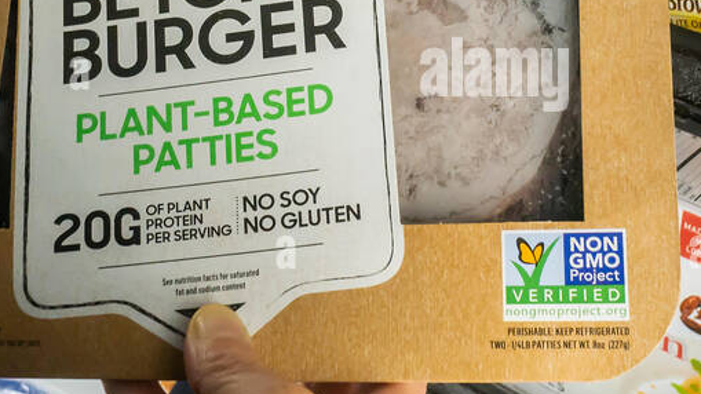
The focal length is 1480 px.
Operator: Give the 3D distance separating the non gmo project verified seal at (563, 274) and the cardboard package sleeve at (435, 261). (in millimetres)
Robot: Roughly 40 mm
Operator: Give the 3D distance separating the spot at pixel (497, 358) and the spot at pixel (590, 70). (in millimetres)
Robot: Roughly 94 mm
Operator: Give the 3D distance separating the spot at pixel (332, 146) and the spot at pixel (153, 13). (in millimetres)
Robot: Roughly 71 mm
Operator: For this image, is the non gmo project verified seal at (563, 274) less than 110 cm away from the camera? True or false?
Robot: True
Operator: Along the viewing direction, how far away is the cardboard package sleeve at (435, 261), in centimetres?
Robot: Roughly 46 cm
